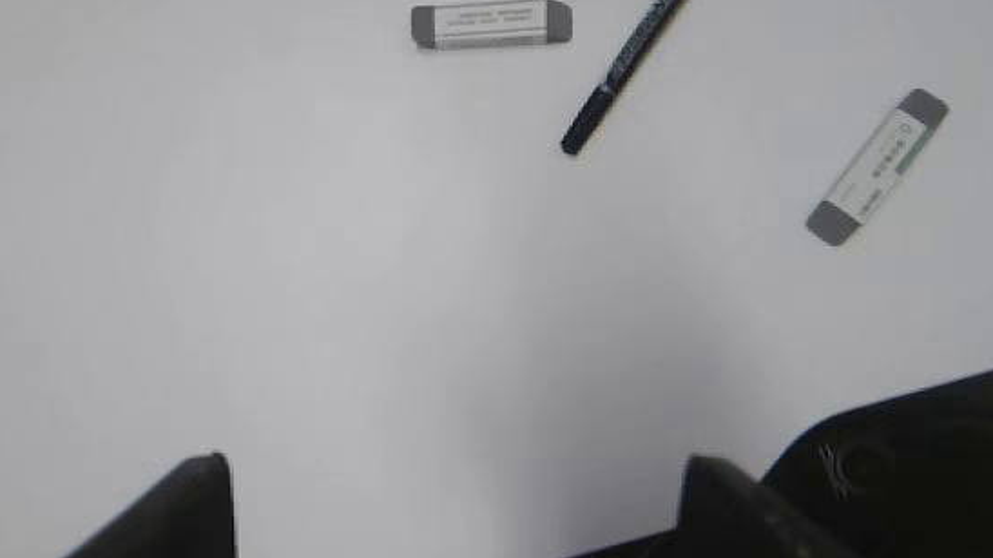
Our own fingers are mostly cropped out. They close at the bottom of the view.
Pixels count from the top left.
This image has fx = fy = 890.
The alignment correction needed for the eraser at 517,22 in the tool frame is 0.030 meters right and 0.044 meters up.
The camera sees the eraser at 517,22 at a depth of 0.361 meters.
